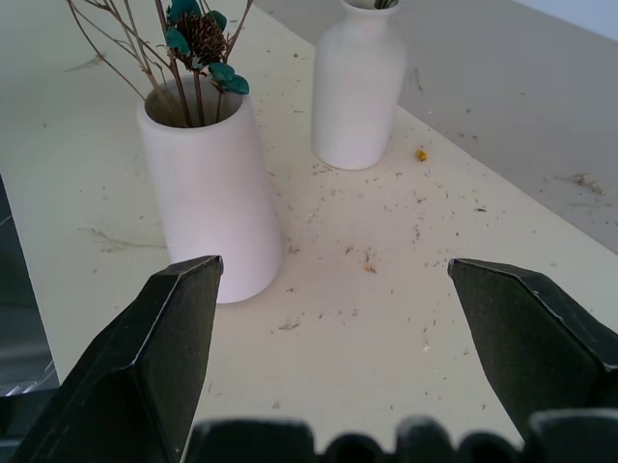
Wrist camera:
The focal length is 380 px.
What is the depth value of the cone vase at x=211, y=199? 21.2 cm
Report the point-to-point distance between the bottle vase at x=353, y=89 and the cone vase at x=211, y=199. 17.0 cm
How far is the bottle vase at x=353, y=89 from me, looking through this camera? 31.4 cm
What is the distance between the camera and the point at x=464, y=154? 41.1 cm
Estimate the distance from the camera to the point at x=243, y=180. 21.4 cm
depth from camera for the point at x=412, y=307 29.2 cm
Which of these two is further from the camera: the point at x=94, y=357, the point at x=238, y=412? The point at x=238, y=412
Compute the depth difference, the point at x=440, y=230 minus the point at x=341, y=385. 9.0 cm
